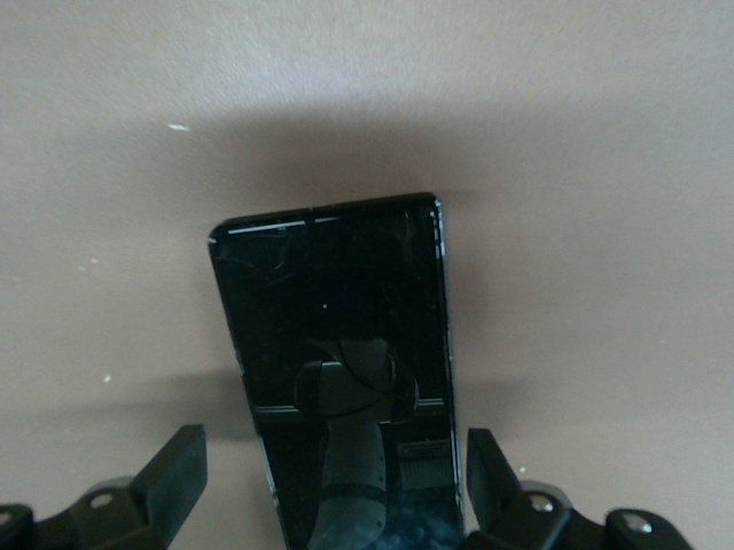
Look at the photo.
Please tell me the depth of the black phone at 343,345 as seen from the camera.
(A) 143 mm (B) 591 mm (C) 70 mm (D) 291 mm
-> (A) 143 mm
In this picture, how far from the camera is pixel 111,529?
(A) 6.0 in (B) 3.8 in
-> (B) 3.8 in
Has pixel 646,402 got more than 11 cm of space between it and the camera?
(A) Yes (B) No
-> (A) Yes
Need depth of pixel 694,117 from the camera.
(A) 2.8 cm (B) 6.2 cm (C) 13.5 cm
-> (C) 13.5 cm
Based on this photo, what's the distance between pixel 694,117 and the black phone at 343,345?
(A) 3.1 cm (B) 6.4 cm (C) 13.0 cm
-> (C) 13.0 cm
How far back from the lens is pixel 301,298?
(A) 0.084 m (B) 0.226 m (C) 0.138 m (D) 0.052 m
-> (C) 0.138 m
